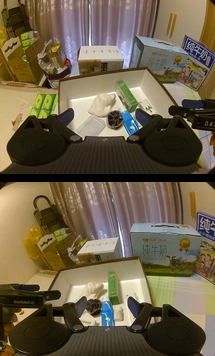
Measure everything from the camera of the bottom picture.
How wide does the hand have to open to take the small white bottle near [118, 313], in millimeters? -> roughly 28 mm
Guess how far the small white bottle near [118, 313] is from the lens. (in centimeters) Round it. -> roughly 30 cm
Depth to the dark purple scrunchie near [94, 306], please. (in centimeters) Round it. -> roughly 33 cm
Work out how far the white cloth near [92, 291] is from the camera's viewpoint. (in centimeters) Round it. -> roughly 37 cm
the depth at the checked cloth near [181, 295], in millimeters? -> roughly 300 mm
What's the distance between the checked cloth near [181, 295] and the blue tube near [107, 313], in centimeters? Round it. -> roughly 29 cm
